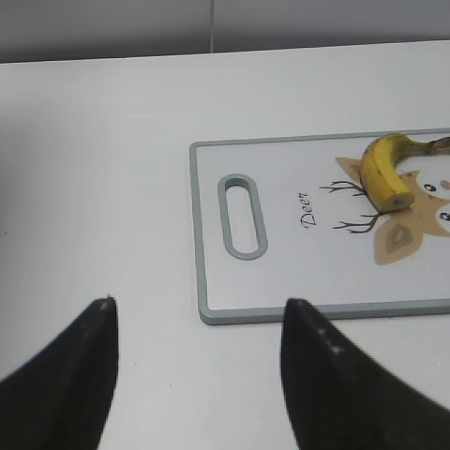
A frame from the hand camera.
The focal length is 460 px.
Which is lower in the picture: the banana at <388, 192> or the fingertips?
the fingertips
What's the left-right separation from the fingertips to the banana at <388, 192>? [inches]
right by 7.1 in
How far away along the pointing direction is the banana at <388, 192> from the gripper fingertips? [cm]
30.8 cm
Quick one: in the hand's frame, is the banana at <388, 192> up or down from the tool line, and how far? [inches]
down by 2.4 in
